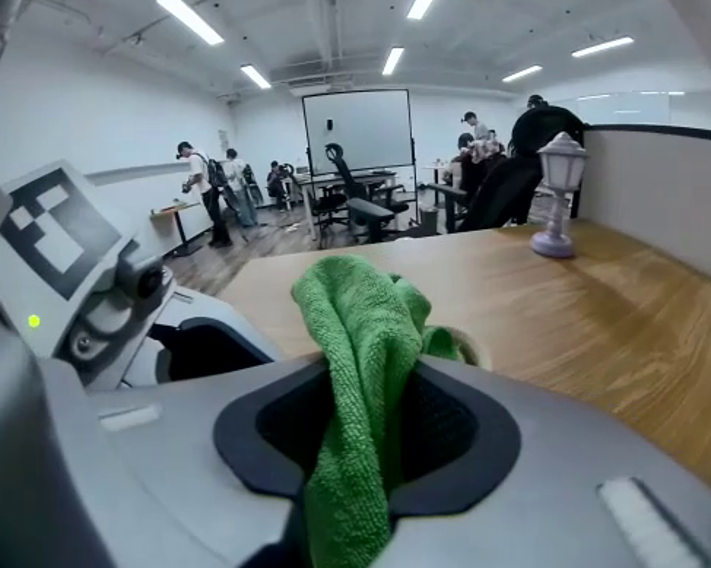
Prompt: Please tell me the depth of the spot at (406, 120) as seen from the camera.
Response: 2058 millimetres

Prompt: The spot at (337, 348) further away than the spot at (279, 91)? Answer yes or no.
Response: No

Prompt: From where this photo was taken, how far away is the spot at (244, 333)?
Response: 149 millimetres

